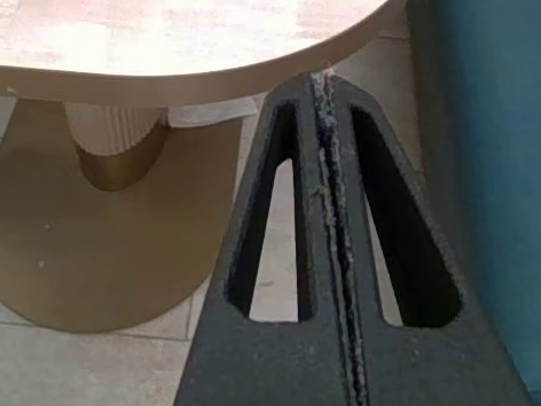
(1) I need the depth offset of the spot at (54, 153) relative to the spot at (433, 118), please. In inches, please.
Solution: 13.0 inches.
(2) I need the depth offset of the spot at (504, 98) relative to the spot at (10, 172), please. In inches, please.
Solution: -17.4 inches.
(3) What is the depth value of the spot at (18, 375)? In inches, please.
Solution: 38.9 inches.
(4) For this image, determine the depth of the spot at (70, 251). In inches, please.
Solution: 43.4 inches.
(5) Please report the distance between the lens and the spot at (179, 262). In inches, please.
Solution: 44.0 inches.
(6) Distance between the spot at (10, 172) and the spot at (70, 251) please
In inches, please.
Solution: 7.3 inches.
